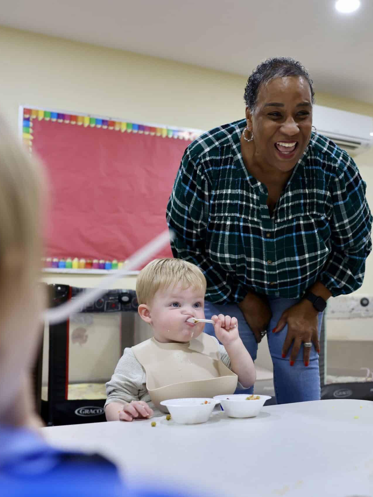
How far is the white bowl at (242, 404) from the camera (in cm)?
110.2
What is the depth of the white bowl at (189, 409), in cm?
104.2
